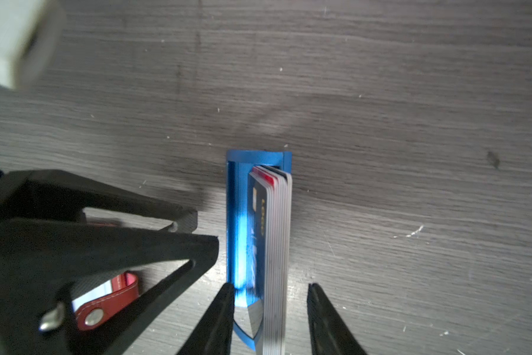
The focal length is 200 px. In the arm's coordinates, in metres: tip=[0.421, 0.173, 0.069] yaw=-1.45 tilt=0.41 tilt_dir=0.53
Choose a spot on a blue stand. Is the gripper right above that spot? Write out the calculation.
Blue stand: pixel (236, 215)
Spot straight below the gripper: (278, 291)
Error right in the picture ≈ -0.033 m
Error up in the picture ≈ 0.025 m
Picture right, in the arm's axes = (cos(yaw), sin(yaw)) = (cos(-1.45), sin(-1.45)) = (0.121, -0.993)
Picture up, in the arm's axes = (-sin(yaw), cos(yaw)) = (0.993, 0.121)
Move = error right × picture right + error up × picture up = -0.033 × (0.121, -0.993) + 0.025 × (0.993, 0.121) = (0.021, 0.036) m
New position = tip + move = (0.421, 0.173) + (0.021, 0.036) = (0.442, 0.209) m
Distance to move = √(0.021² + 0.036²) = 0.042 m
Lined up (within 0.02 m)? 0.042 ≥ 0.02, so no
